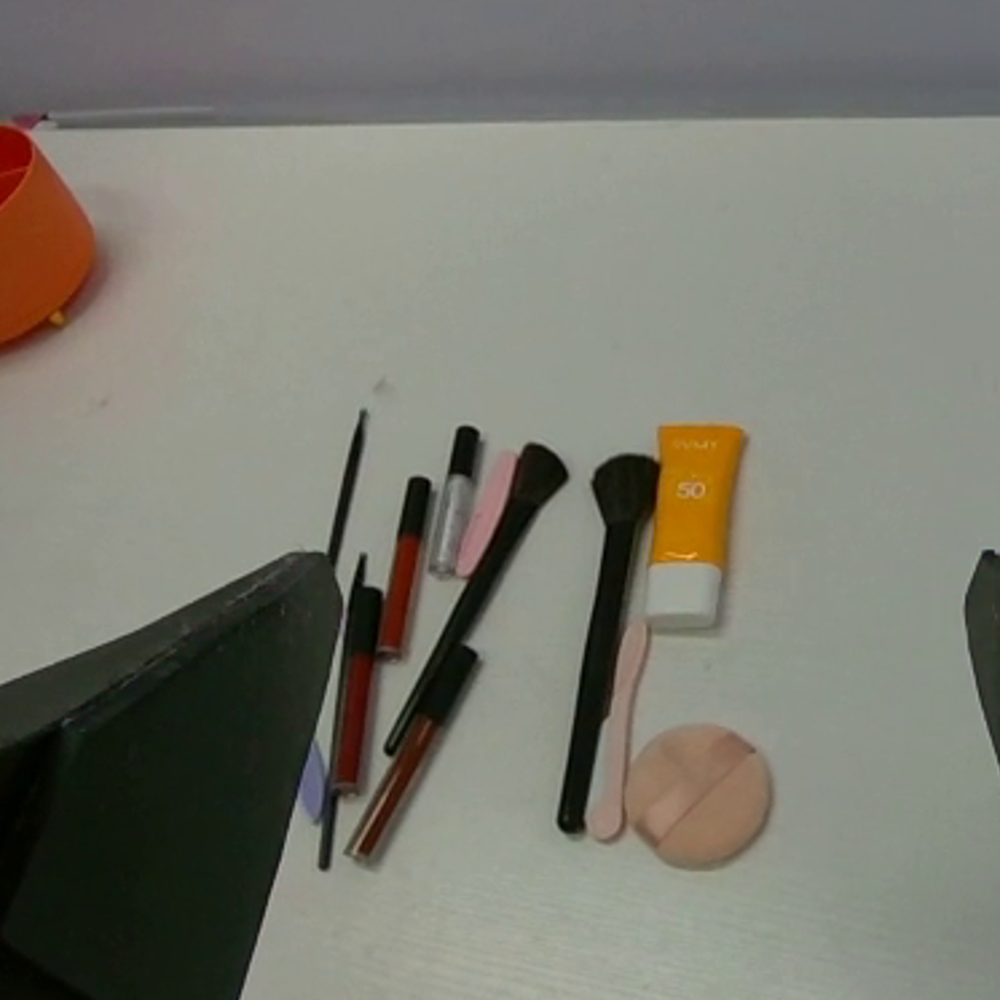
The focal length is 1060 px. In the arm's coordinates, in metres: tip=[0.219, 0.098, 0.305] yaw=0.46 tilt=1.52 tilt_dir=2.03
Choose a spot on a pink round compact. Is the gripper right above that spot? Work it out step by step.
Pink round compact: at (698, 786)
Spot straight below the gripper: (801, 995)
Gap right in the image ≈ -0.035 m
Gap up in the image ≈ 0.078 m
Image right, in the arm's axes = (cos(yaw), sin(yaw)) = (cos(0.46), sin(0.46)) = (0.896, 0.444)
Image up, in the arm's axes = (-sin(yaw), cos(yaw)) = (-0.444, 0.896)
Move = gap right * image right + gap up * image up = -0.035 * (0.896, 0.444) + 0.078 * (-0.444, 0.896) = (-0.066, 0.054) m
Target = tip + move = (0.219, 0.098) + (-0.066, 0.054) = (0.153, 0.152) m
Distance to move = sqrt((-0.066)^2 + 0.054^2) = 0.085 m
Lined up (within 0.02 m)? 0.085 >= 0.02, so no
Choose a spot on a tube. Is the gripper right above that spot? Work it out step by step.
Tube: at (698, 457)
Spot straight below the gripper: (801, 995)
Gap right in the image ≈ -0.030 m
Gap up in the image ≈ 0.241 m
Image right, in the arm's axes = (cos(yaw), sin(yaw)) = (cos(0.46), sin(0.46)) = (0.896, 0.444)
Image up, in the arm's axes = (-sin(yaw), cos(yaw)) = (-0.444, 0.896)
Move = gap right * image right + gap up * image up = -0.030 * (0.896, 0.444) + 0.241 * (-0.444, 0.896) = (-0.134, 0.203) m
Target = tip + move = (0.219, 0.098) + (-0.134, 0.203) = (0.085, 0.301) m
Distance to move = sqrt((-0.134)^2 + 0.203^2) = 0.243 m
Lined up (within 0.02 m)? 0.243 >= 0.02, so no
